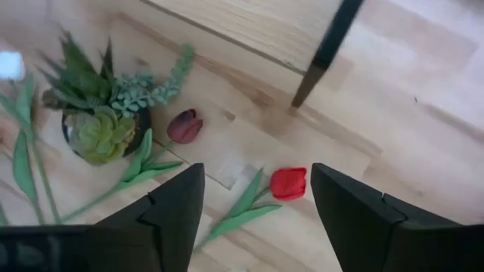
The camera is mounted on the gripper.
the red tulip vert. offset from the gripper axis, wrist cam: 10.5 centimetres down.
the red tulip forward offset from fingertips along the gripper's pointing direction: 16.7 centimetres.
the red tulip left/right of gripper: Right.
